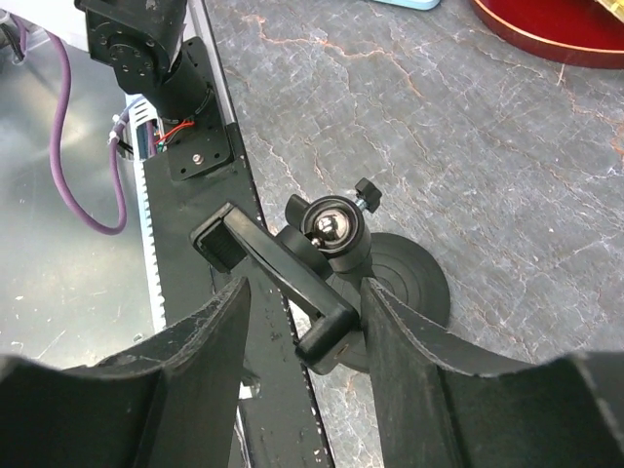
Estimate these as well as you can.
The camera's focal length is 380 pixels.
Between the spot at (208, 137) and the clamp at (273, 273), the nearer to the camera turns out to be the clamp at (273, 273).
The distance of the clamp at (273, 273) from the spot at (482, 44) is about 354 mm.
The scene depth at the spot at (455, 223) is 316 mm.
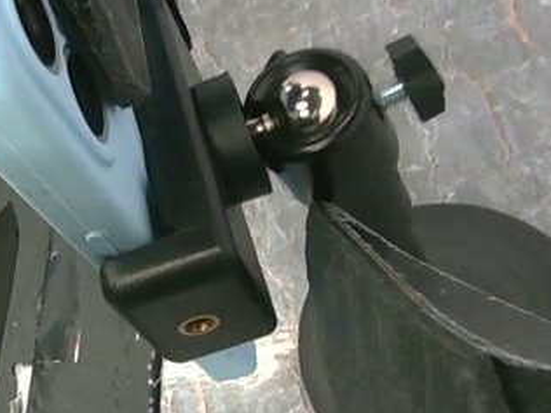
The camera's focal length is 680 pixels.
Between the spot at (196, 311) and the spot at (464, 182), the nearer to the camera turns out to be the spot at (196, 311).
The distance of the spot at (464, 182) from the phone stand at (302, 105) is about 201 mm.
The scene depth at the spot at (176, 311) is 117 mm.
